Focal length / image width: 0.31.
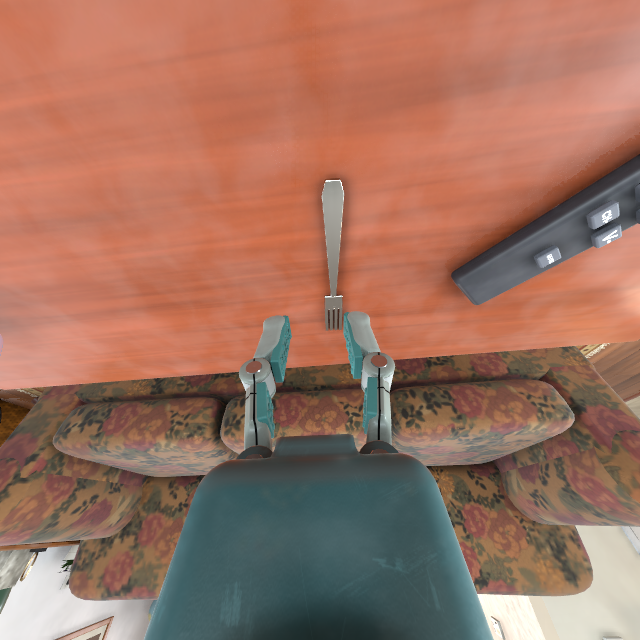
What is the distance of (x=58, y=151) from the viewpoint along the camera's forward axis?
158 millimetres

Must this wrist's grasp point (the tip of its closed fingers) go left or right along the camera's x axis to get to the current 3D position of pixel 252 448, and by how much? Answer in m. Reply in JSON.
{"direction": "left", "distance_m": 0.019}

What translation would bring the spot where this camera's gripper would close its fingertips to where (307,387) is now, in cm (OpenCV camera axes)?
(-4.4, 23.6, 70.4)

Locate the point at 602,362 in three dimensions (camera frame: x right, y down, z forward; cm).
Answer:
(157.6, 23.7, 126.6)

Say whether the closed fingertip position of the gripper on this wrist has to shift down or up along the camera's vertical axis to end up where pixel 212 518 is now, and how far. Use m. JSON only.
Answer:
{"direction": "down", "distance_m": 0.031}

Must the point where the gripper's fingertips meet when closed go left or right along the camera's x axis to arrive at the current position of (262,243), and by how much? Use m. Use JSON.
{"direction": "left", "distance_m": 0.053}

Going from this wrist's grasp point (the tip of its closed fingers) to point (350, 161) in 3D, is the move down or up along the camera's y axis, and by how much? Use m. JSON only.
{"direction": "up", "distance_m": 0.125}

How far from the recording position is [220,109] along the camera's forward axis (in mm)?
144

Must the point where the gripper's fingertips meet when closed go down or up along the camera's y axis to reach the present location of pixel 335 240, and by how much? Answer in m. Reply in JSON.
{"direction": "up", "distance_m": 0.082}

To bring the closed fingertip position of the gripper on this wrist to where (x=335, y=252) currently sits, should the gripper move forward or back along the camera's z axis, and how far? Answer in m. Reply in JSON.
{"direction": "forward", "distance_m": 0.097}

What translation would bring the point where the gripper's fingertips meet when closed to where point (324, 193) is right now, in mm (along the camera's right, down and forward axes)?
(5, -108, 58)

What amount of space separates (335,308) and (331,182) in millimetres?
138

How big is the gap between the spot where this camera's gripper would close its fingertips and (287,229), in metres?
0.126

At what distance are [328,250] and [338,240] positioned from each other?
1.3 centimetres

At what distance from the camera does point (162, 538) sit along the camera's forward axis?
98.1 cm

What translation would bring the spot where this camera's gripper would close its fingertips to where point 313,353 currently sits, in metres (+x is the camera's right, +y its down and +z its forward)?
(-0.009, 0.044, 0.237)

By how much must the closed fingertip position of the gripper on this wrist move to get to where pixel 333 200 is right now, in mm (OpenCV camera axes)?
(12, -105, 62)

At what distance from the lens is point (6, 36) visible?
12.0 centimetres

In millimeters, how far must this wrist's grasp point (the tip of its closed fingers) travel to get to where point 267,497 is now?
78
